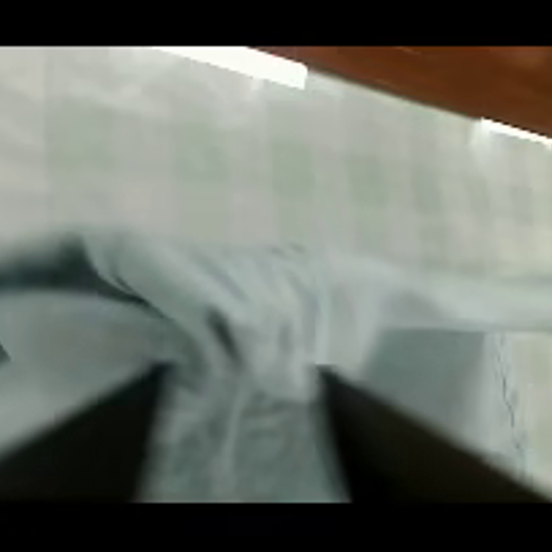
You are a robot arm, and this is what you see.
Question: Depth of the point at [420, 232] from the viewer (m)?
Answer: 0.524

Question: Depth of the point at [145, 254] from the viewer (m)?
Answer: 0.353

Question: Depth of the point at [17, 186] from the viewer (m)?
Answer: 0.311

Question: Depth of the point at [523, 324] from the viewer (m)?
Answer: 0.611

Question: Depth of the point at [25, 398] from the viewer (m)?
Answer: 0.300

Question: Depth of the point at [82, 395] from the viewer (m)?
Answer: 0.319

